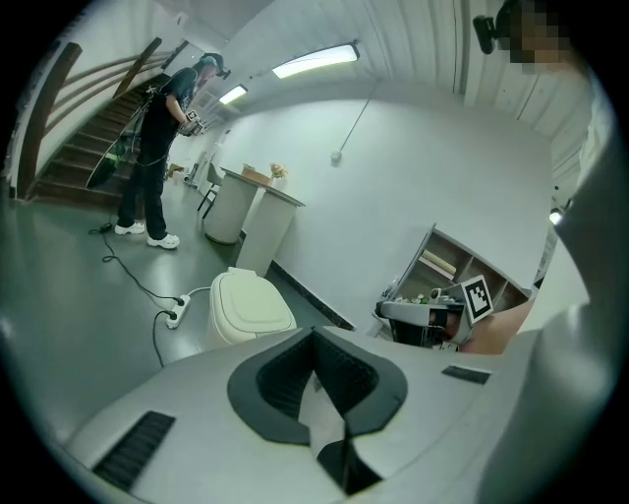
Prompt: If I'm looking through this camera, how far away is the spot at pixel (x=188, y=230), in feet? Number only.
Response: 4.5

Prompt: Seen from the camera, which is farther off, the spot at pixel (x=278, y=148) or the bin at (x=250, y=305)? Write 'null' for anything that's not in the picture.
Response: spot at pixel (x=278, y=148)

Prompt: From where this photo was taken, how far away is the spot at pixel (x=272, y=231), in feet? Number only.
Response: 3.9

